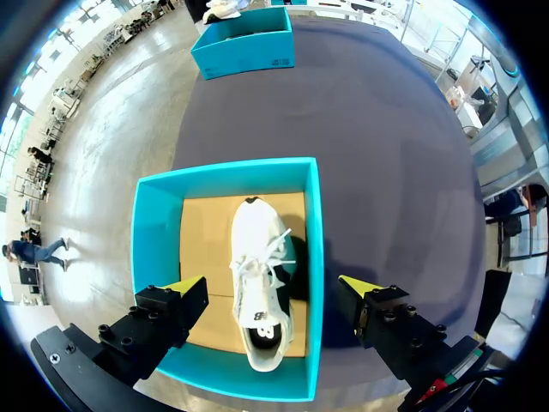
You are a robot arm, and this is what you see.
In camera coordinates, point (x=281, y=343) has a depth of 0.227 m.
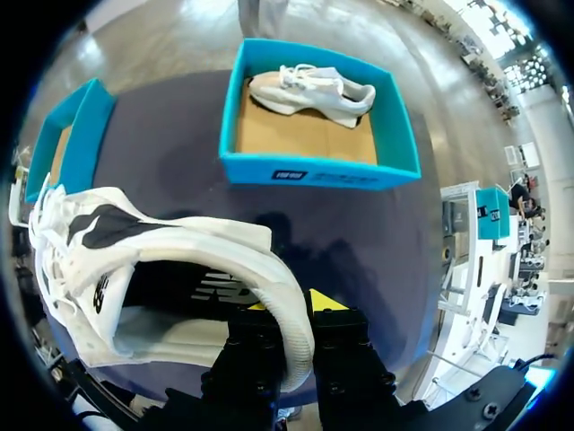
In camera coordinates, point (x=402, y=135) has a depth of 0.355 m.
